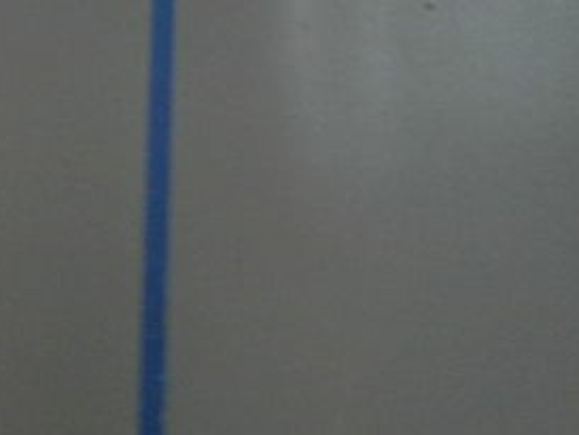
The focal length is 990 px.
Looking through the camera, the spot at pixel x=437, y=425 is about 0.40 meters away.
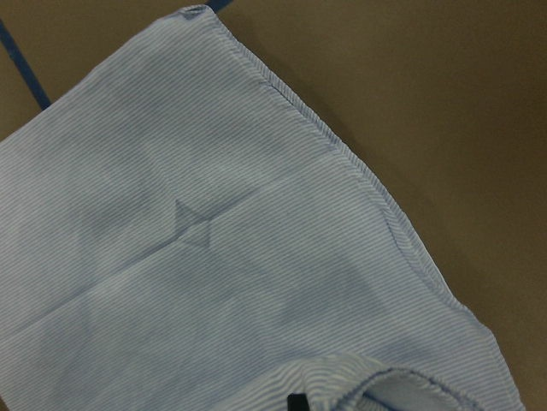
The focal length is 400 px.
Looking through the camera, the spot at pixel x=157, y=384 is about 0.29 meters away.
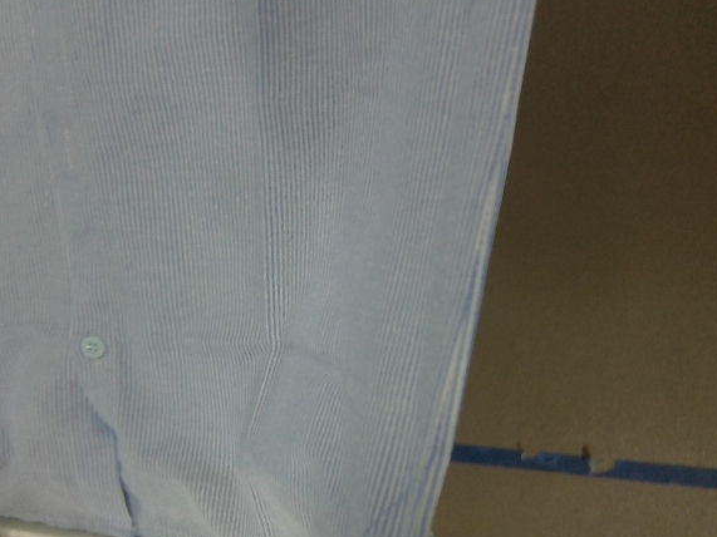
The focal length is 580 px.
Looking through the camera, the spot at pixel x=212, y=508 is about 0.24 meters away.
